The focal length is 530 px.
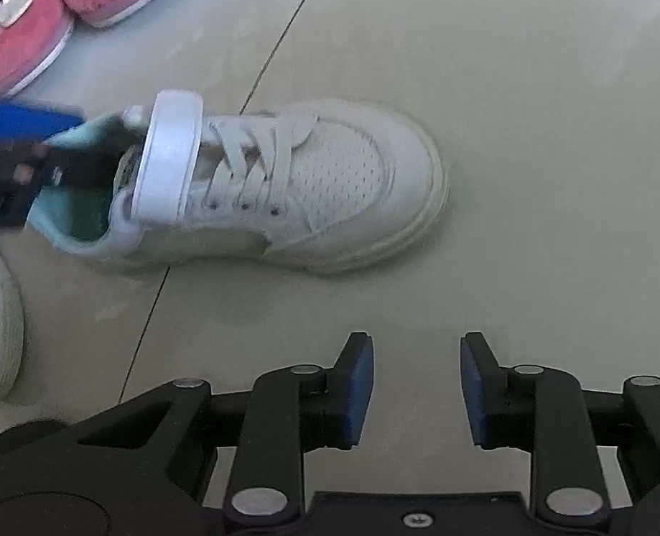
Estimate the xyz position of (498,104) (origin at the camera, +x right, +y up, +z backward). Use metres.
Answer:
(0.078, 0.077, -0.236)

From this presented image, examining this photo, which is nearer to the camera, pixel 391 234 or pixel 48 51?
pixel 391 234

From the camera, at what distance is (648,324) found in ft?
0.68

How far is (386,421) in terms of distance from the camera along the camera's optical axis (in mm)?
230

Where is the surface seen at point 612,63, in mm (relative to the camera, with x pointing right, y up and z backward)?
(137, 100, -225)

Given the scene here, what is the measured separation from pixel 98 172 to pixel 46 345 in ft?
0.44

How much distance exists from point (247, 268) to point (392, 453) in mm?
108

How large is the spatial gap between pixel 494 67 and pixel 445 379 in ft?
0.49

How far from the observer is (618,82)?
0.732 ft

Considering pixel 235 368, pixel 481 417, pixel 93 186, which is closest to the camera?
pixel 481 417

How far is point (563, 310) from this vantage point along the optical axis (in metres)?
0.22

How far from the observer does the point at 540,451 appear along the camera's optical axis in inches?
2.58

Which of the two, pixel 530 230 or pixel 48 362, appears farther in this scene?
pixel 48 362

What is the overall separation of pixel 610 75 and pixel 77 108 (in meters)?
0.30

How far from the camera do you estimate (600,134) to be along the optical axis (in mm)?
223

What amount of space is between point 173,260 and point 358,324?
0.09 metres

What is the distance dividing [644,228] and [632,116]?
0.06 m

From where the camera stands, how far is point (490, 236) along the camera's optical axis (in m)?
0.23

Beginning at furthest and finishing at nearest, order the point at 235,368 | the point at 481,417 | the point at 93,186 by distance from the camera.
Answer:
the point at 235,368, the point at 93,186, the point at 481,417

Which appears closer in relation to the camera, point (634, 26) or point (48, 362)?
point (634, 26)

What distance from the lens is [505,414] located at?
8.8cm

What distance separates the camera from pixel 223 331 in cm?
25.4

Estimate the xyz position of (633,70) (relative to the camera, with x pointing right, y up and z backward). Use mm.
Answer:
(148, 97, -222)
